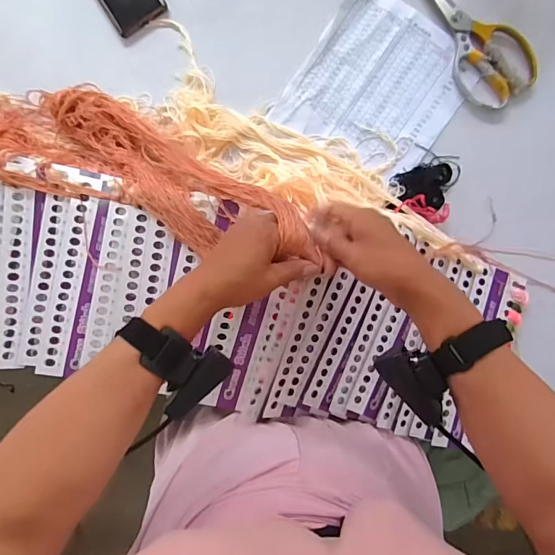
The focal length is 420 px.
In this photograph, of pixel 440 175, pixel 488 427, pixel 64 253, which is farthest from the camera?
pixel 440 175

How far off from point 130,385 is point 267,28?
1.747 ft

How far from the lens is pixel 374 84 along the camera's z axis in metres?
0.569

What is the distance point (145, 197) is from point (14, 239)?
0.166 metres

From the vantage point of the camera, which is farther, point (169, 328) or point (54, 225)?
point (54, 225)

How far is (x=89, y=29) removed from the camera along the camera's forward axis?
0.587 metres

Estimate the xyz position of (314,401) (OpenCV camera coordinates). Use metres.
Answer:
(0.044, 0.145, 0.484)

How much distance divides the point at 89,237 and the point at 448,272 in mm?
446

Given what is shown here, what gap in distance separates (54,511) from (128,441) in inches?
2.63

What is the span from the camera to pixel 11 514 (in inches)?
10.08

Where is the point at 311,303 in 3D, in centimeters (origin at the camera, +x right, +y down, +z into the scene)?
(4.0, 3.0, 47.5)

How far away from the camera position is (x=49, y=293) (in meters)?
0.509

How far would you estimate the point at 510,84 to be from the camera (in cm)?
54.4

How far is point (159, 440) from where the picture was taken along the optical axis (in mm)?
603

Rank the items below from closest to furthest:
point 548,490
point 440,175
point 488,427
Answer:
point 548,490, point 488,427, point 440,175

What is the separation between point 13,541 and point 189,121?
1.613 feet

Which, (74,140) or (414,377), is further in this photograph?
(74,140)

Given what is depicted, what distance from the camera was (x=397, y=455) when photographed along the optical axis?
0.467m

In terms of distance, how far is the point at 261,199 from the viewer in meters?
0.434

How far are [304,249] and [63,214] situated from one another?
1.001 feet

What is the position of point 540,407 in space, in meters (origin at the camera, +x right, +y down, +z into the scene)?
(0.194, 0.096, 0.301)

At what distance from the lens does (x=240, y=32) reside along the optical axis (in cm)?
60.6

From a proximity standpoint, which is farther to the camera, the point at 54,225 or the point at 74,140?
the point at 74,140
